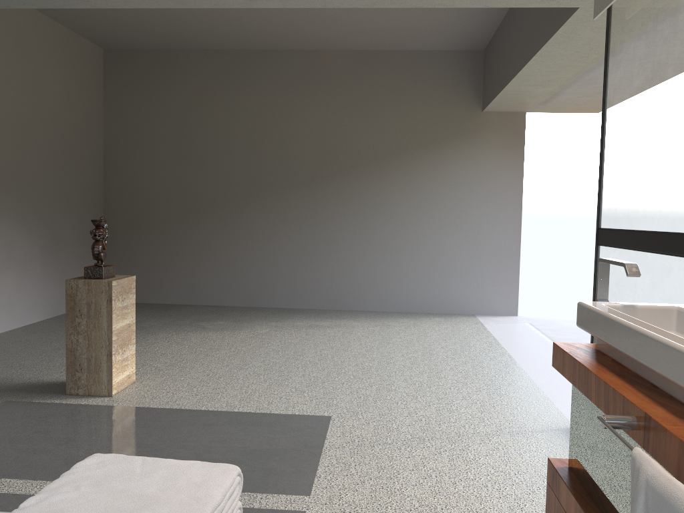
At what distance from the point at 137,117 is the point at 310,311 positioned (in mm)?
3080

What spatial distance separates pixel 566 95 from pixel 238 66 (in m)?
3.63

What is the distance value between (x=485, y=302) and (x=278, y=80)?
11.5 feet

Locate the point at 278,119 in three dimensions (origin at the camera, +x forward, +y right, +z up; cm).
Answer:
(688, -74, 152)

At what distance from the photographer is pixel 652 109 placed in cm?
448

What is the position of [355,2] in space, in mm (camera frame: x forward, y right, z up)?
(3328, 73, 1395)

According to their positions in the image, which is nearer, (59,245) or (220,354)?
(220,354)

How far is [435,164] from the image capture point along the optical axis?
6.78 m

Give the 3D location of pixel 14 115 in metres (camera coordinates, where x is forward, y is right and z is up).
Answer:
(5.36, -2.96, 1.22)

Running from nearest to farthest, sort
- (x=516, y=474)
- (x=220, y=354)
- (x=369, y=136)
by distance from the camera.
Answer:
(x=516, y=474), (x=220, y=354), (x=369, y=136)

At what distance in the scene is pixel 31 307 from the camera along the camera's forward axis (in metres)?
5.71

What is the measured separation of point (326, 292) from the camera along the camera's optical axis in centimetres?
696

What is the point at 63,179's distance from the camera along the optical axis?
20.3ft

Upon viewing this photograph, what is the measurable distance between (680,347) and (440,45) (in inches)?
229

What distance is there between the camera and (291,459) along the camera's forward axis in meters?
2.71

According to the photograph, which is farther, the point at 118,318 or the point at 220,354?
the point at 220,354

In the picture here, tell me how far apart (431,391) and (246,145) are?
4.15 meters

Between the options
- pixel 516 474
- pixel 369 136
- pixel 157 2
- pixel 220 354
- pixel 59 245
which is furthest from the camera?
pixel 369 136

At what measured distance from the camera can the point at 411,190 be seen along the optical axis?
22.4 feet

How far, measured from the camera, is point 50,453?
2.70 m

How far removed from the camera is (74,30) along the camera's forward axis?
6275 mm

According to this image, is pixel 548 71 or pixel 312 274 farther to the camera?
pixel 312 274

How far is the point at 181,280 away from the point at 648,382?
6176 millimetres
